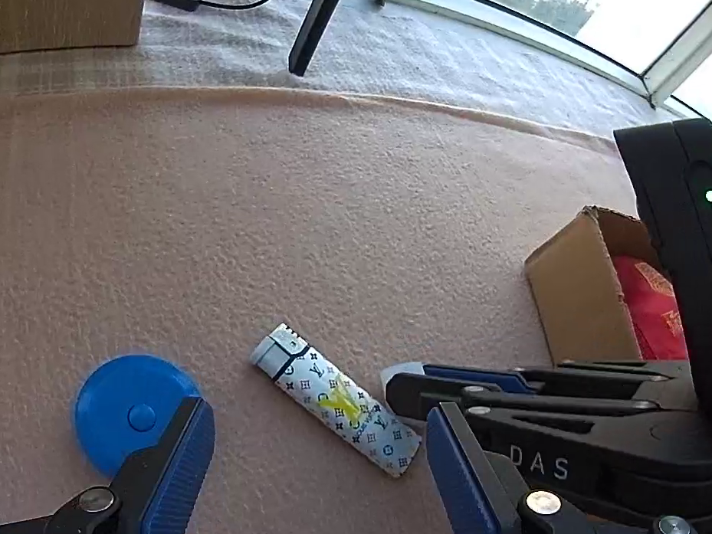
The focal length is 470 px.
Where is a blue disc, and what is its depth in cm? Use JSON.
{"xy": [127, 402], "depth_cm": 15.7}
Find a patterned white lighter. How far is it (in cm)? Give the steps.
Position in the image: (285, 357)
Opposite edges: (321, 420), (353, 381)
Apparent size = sqrt((353 - 321)^2 + (420 - 381)^2) = 50 px
True size: about 2.1 cm
Distance = focal length * true size / apparent size = 470 * 2.1 / 50 = 19.7 cm
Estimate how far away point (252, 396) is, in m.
0.190
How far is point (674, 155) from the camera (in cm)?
8.9
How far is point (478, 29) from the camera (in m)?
0.502
